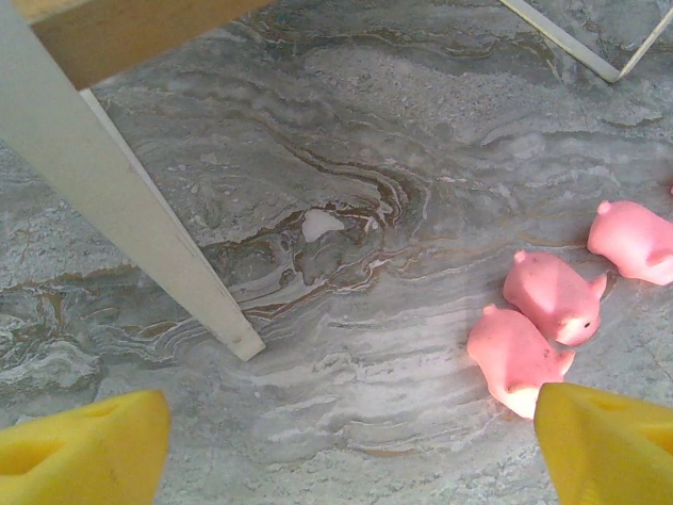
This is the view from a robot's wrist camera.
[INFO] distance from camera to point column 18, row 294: 204mm
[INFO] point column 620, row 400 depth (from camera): 78mm
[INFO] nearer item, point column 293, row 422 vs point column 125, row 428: point column 125, row 428
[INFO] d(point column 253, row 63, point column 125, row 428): 248mm
